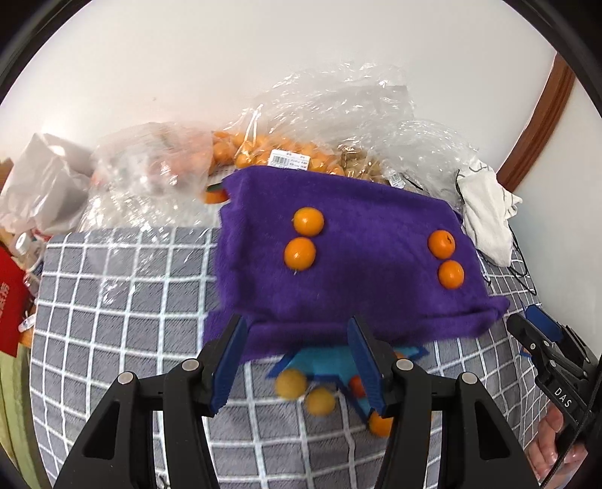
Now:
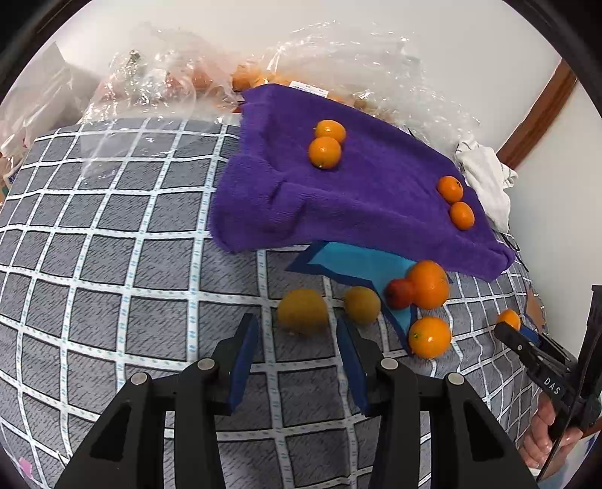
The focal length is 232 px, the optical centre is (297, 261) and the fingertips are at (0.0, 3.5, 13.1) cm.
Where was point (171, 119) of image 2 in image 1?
[161, 228]
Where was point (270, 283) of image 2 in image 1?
[254, 388]
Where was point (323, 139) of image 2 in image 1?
[297, 241]
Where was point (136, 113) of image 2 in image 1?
[131, 218]
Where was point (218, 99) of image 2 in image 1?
[202, 186]
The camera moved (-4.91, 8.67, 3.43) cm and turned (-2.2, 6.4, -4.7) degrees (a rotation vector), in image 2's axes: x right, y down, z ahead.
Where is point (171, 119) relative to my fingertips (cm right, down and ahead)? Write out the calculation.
In image 1: (161, 228)
Lens distortion: too large to triangulate
Depth ≈ 17.9 cm
Right of the camera ≈ -13.0 cm
Down from the camera ≈ -14.6 cm
From the fingertips = (right, down, depth) - fingertips = (-13.0, -14.6, 17.9) - (0.0, 3.5, 13.1) = (-13.0, -18.1, 4.8) cm
Between the fingers? no
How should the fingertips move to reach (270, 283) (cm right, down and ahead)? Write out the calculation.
In image 1: (254, 388)
Lens distortion: too large to triangulate
Depth ≈ 14.1 cm
Right of the camera = (x - centre x) × depth / focal length = (270 - 297) × 14.1 / 232 = -1.6 cm
Down from the camera = (y - centre y) × depth / focal length = (283 - 261) × 14.1 / 232 = 1.3 cm
From the fingertips = (right, down, depth) - fingertips = (-1.6, 1.3, 14.1) - (0.0, 3.5, 13.1) = (-1.6, -2.2, 1.0) cm
Between the fingers? no
